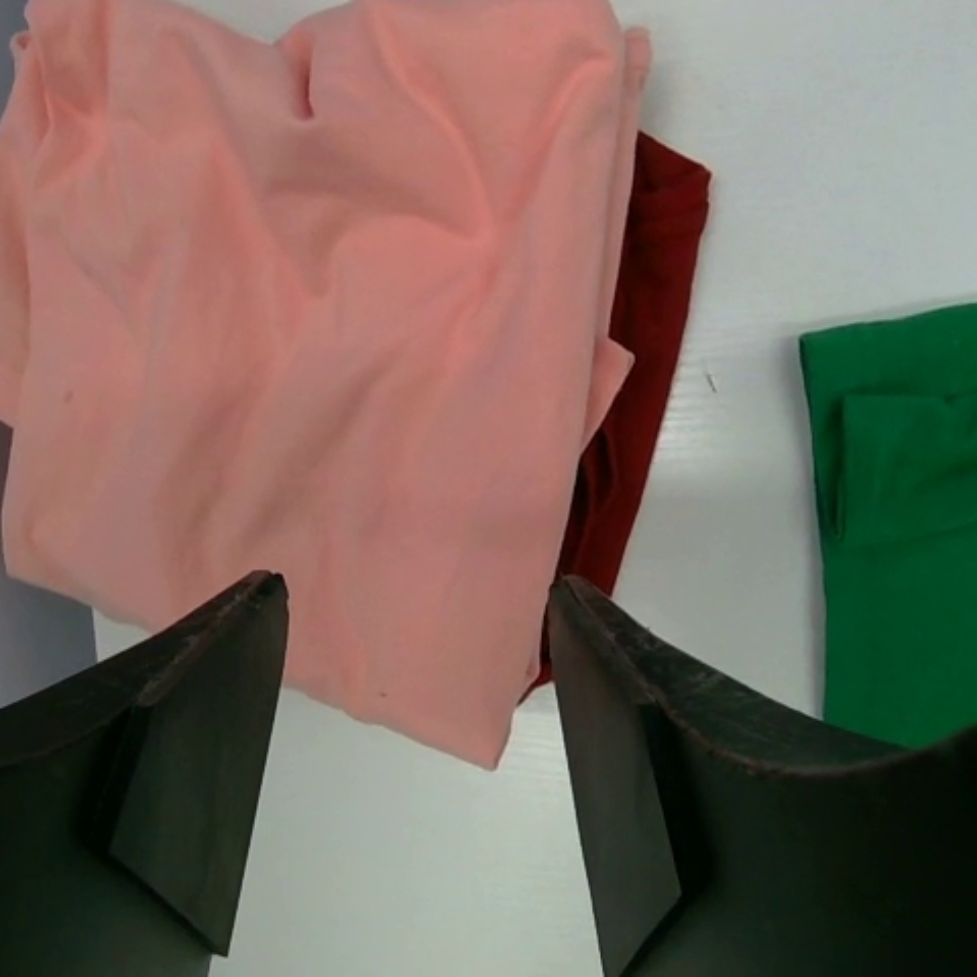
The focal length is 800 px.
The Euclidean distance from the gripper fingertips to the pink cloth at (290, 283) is 16.7 centimeters.
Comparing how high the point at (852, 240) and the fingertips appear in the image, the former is higher.
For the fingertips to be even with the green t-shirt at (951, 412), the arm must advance 9.0 centimeters.
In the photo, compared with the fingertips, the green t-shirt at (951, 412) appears higher.
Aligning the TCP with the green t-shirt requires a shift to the right.
